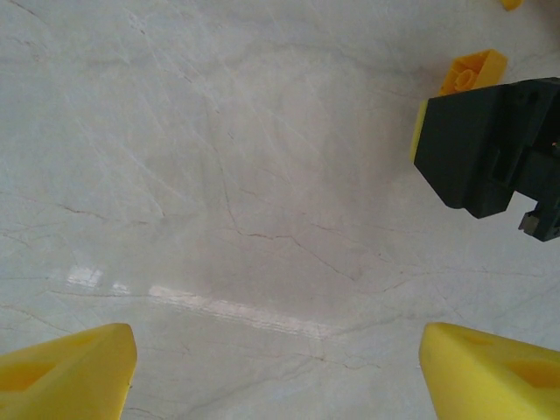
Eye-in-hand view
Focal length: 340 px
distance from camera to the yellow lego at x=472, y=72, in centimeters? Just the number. 20.2
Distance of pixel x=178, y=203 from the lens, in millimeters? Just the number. 209
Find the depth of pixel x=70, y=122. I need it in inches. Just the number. 7.3
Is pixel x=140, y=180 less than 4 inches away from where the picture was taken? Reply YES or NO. NO
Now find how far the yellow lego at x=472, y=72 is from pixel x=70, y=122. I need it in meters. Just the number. 0.233
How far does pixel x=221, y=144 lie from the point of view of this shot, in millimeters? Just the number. 206
